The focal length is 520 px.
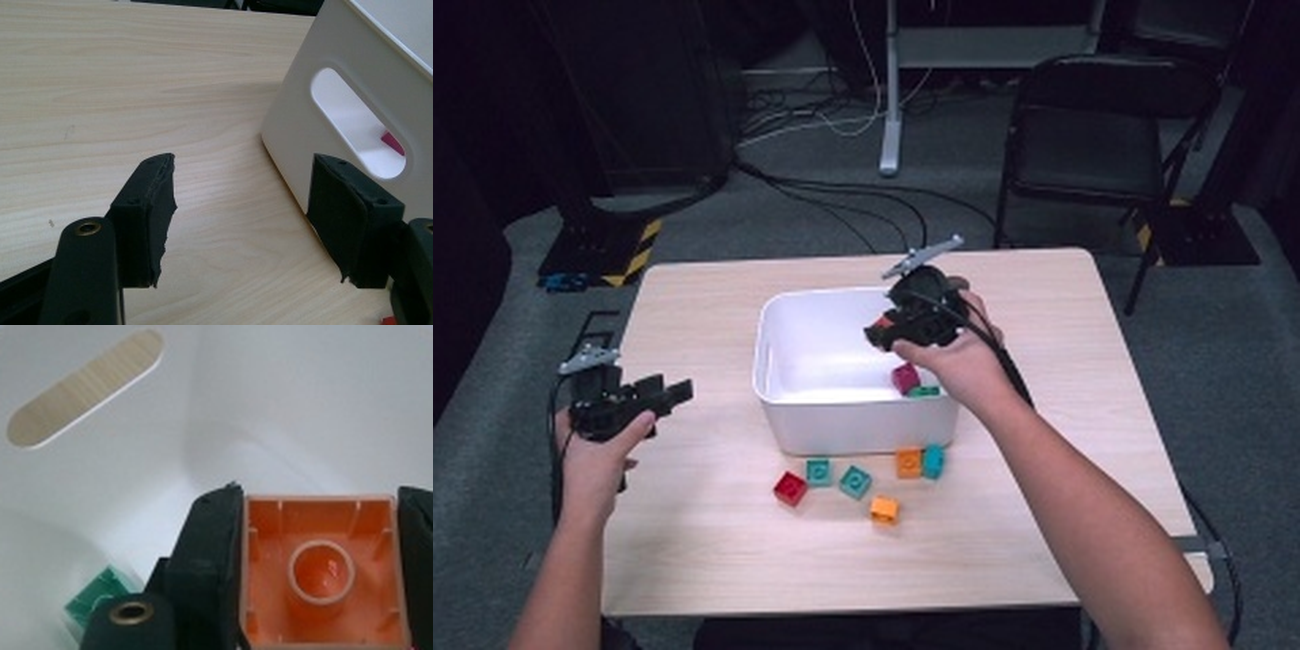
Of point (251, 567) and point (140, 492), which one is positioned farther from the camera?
point (140, 492)

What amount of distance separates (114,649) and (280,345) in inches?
8.31

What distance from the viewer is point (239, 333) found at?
0.26 metres

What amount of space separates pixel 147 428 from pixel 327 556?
20.1 centimetres

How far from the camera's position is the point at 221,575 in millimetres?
73

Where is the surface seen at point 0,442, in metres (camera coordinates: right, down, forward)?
(-0.090, -0.019, 0.230)

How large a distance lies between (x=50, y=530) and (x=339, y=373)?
16.9 cm

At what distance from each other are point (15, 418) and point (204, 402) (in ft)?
0.50

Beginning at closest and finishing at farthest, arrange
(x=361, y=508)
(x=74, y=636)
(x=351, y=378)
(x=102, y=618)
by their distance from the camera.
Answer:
(x=102, y=618) → (x=361, y=508) → (x=351, y=378) → (x=74, y=636)

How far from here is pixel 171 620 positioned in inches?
2.67

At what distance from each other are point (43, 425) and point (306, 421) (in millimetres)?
190

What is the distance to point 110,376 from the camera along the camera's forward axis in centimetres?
38.4

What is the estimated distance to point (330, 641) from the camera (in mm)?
94

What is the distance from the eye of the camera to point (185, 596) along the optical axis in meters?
0.07

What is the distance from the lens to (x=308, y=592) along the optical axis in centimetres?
10.3

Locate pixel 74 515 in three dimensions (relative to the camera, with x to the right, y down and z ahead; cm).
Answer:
(-7.6, 1.6, 29.0)

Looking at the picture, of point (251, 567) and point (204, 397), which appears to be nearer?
point (251, 567)

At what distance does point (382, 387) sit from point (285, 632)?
0.15m

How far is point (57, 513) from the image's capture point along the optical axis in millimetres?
279

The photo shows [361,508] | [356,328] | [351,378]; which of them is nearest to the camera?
[361,508]

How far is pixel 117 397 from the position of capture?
257 millimetres

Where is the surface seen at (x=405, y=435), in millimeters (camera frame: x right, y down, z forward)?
(84, -23, 221)

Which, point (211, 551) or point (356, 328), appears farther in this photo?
point (356, 328)
